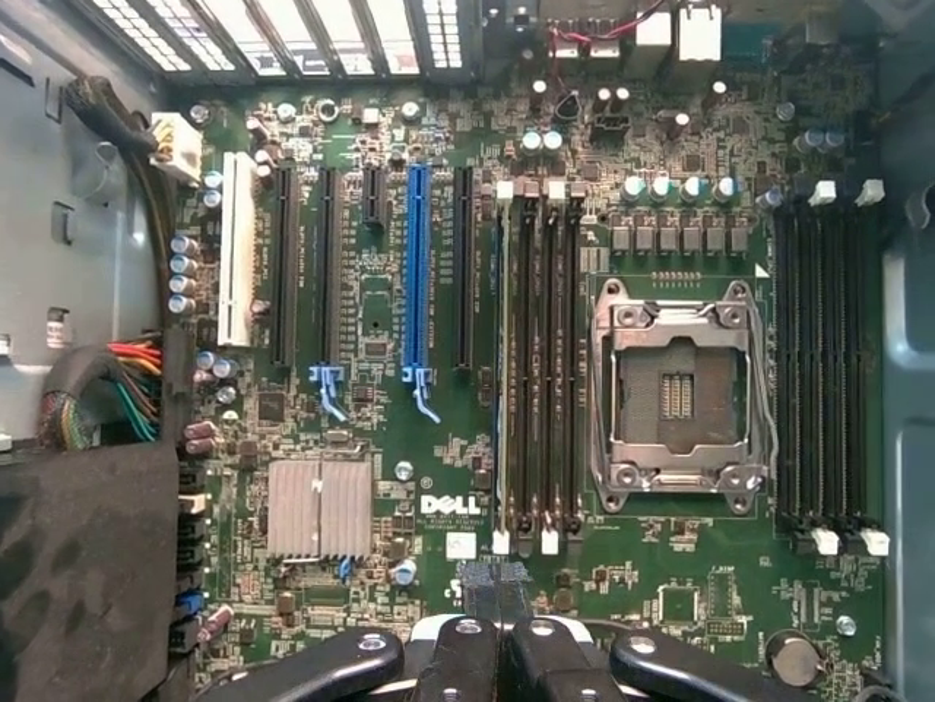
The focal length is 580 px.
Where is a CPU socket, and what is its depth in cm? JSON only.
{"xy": [681, 395], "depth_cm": 25.5}
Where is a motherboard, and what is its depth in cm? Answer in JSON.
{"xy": [379, 483], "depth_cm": 25.9}
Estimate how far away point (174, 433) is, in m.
0.249
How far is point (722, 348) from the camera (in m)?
0.252
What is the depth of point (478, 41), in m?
0.234
